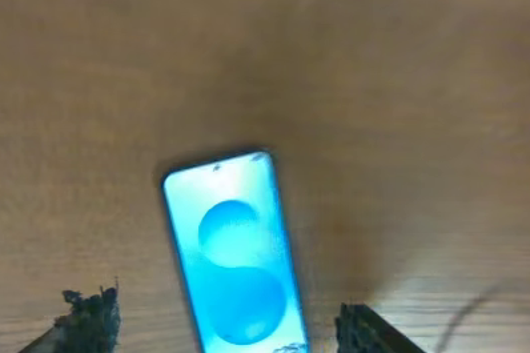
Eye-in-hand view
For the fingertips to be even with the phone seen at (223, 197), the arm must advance 17.8 cm.
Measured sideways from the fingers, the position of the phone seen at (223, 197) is 0.9 cm to the left.
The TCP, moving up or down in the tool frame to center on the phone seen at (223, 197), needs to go 6.8 cm down.
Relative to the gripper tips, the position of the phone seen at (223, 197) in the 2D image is higher.
